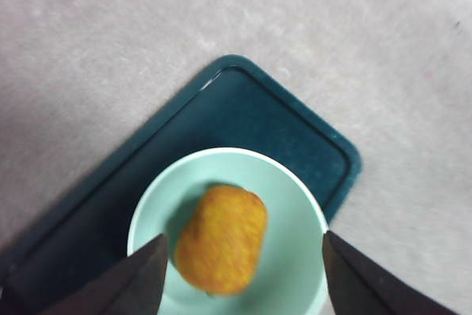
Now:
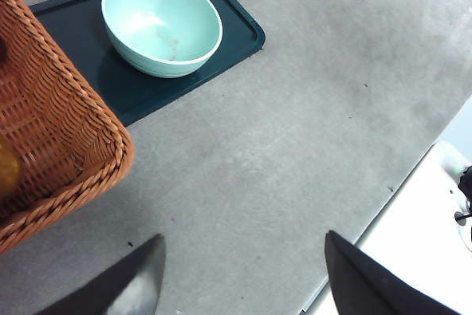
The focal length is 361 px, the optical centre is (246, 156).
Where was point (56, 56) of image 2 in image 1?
out of view
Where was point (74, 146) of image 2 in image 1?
out of view
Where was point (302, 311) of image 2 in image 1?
out of view
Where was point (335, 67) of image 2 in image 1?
[460, 167]
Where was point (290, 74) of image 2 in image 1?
[407, 207]
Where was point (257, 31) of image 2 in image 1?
[348, 151]
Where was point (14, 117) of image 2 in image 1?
out of view
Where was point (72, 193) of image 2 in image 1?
out of view
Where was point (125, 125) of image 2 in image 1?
out of view
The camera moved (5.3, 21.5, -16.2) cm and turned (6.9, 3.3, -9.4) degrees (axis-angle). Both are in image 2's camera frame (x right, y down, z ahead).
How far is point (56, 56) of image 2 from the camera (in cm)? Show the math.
Same point in image 1: out of view, so can't triangulate
Depth by eye ≈ 30.2 cm
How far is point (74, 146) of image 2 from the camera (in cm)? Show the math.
Same point in image 1: out of view, so can't triangulate
Depth by eye ≈ 32.2 cm
